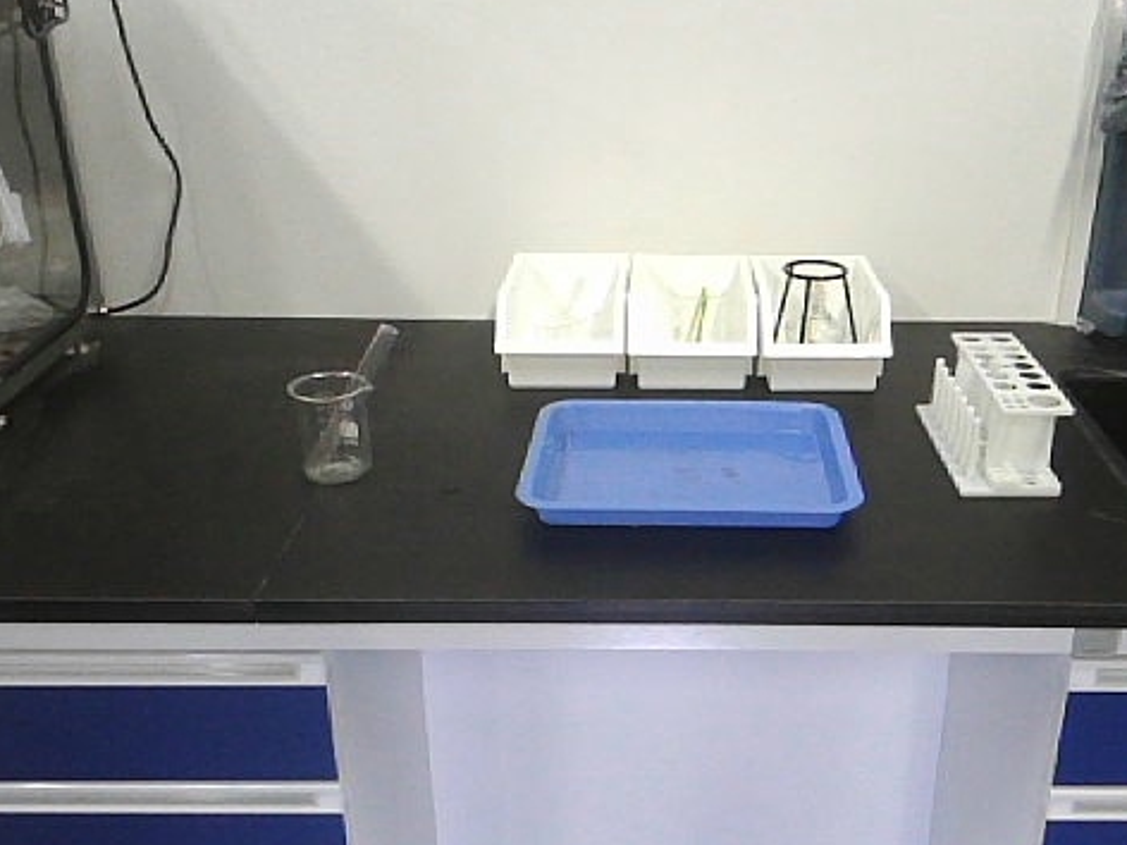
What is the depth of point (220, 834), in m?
1.15
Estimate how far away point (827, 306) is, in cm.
153.4
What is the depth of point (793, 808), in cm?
155.5
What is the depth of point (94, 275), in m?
1.64
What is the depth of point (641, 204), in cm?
159.4
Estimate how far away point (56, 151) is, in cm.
157.4
